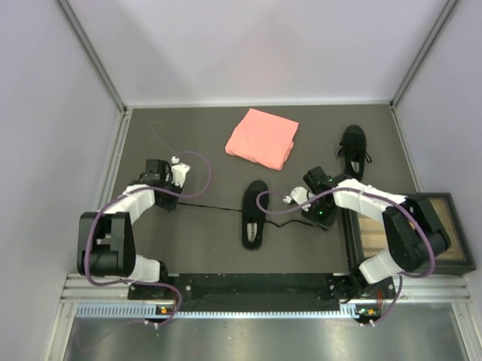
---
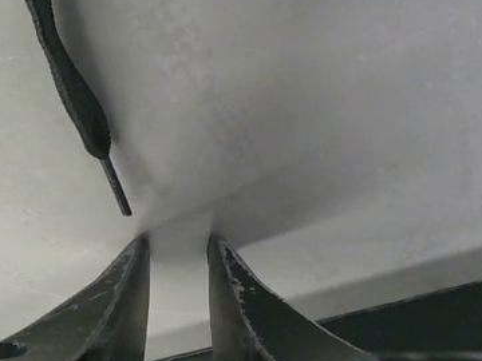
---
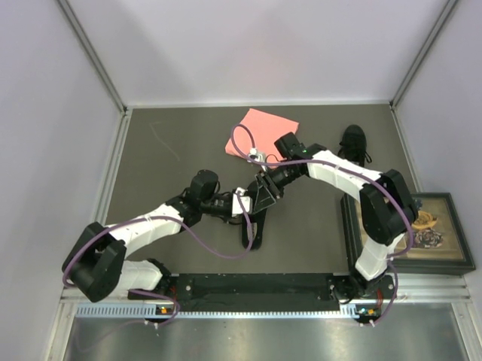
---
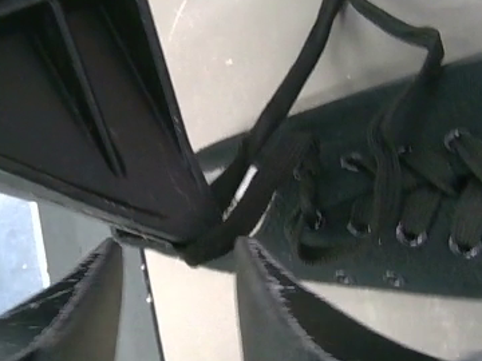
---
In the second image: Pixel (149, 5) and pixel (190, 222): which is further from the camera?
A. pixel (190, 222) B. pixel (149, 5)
A
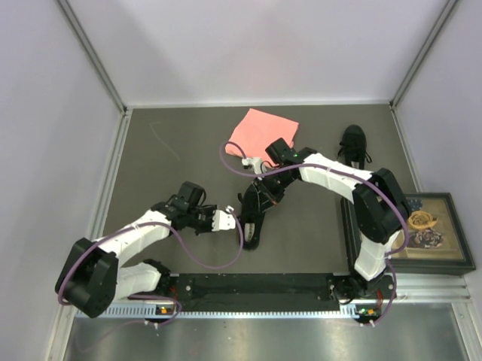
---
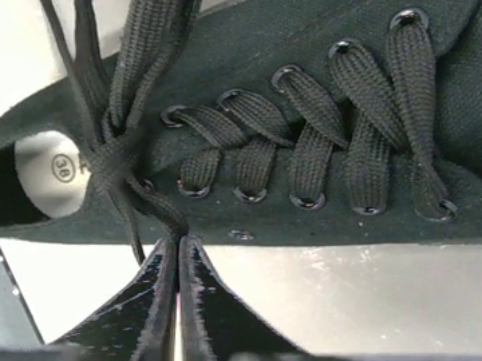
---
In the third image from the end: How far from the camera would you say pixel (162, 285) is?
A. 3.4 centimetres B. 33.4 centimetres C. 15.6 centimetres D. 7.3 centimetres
B
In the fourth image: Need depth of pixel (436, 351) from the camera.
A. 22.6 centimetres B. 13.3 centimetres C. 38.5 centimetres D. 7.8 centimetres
A
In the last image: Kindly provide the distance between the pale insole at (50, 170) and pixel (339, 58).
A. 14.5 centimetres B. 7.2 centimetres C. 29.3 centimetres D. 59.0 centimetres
A
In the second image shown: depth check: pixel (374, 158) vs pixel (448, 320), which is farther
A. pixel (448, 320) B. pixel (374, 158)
A
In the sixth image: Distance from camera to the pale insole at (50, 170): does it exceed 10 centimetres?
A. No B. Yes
B
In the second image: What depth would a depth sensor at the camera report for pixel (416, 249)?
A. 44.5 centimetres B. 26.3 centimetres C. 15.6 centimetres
C
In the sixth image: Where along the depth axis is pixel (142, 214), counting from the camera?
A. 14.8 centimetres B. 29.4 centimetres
A
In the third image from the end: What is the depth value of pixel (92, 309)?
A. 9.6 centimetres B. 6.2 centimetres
A
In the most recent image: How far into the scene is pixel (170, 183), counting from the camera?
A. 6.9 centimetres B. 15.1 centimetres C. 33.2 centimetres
B
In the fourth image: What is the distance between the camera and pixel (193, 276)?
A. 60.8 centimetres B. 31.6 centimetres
B
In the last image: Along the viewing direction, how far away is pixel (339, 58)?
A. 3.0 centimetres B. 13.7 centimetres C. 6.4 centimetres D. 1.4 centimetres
B
